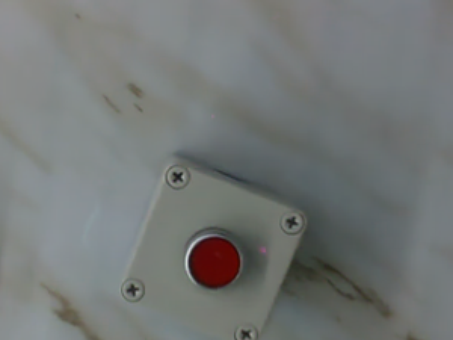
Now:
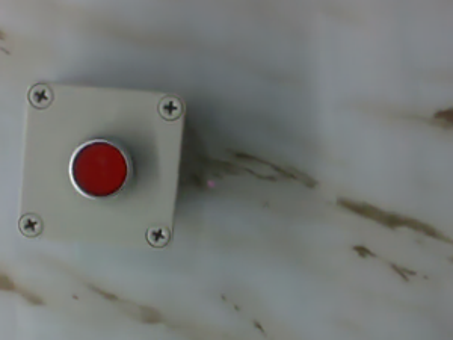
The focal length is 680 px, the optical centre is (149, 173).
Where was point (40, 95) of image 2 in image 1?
[176, 176]
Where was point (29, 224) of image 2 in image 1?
[131, 288]
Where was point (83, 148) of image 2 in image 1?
[205, 239]
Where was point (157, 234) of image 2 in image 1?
[245, 334]
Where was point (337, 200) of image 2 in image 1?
[406, 335]
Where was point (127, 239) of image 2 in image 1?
[216, 330]
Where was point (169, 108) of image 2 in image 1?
[291, 222]
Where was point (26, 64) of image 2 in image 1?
[155, 125]
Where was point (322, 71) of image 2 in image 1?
[427, 212]
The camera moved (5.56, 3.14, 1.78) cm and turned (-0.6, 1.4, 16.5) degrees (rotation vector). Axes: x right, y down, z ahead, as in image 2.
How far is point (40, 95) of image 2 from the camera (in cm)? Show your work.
In image 1: (176, 176)
Lens distortion: small
Corrected for the turn = (176, 176) rotated by (0.6, -1.4, -16.5) degrees = (158, 164)
Parallax in x = 158 − 40 = 118 px
Pixels from centre = 158 − 149 = 9 px
Depth = (focal length × move right − pixels from centre × move ahead) ÷ parallax = (680 × 5.56 − 9 × 1.78) ÷ 118 = (3780.8 − 16.02) ÷ 118 = 3764.78 ÷ 118 = 31.9 cm
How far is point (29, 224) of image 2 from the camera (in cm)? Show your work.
In image 1: (131, 288)
Lens distortion: small
Corrected for the turn = (131, 288) rotated by (0.6, -1.4, -16.5) degrees = (147, 284)
Parallax in x = 147 − 29 = 118 px
Pixels from centre = 147 − 149 = -2 px
Depth = (focal length × move right − pixels from centre × move ahead) ÷ parallax = (680 × 5.56 − (-2) × 1.78) ÷ 118 = (3780.8 − (-3.56)) ÷ 118 = 3784.36 ÷ 118 = 32.1 cm
